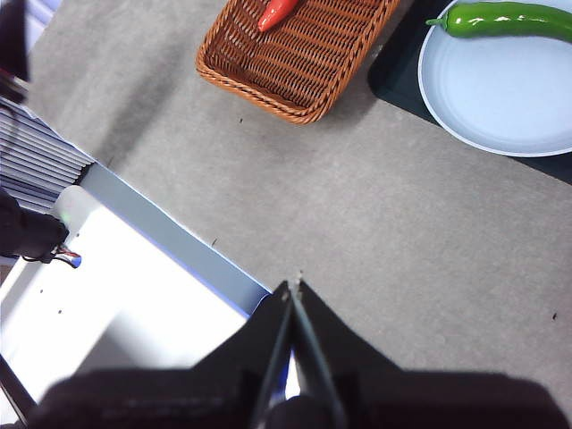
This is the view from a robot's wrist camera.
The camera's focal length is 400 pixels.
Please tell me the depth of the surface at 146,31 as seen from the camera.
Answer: around 621 millimetres
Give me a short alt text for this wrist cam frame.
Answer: Robot workspace with peppers, basket and plate
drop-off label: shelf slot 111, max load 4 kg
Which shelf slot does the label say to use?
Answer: The label says shelf slot 111.
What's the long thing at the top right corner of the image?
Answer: A green chili pepper
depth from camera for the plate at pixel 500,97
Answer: around 393 millimetres
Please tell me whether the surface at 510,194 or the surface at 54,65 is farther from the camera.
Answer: the surface at 54,65
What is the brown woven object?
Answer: It's a wicker basket.
